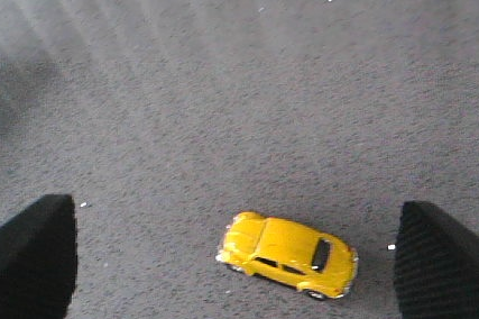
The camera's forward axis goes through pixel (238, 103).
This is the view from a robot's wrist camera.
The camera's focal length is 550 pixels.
Can you work out the 3D position of the yellow beetle relative to the camera? Please use x right, y down, z forward and give the numbers in cm. (3.8, 11.2, 41.8)
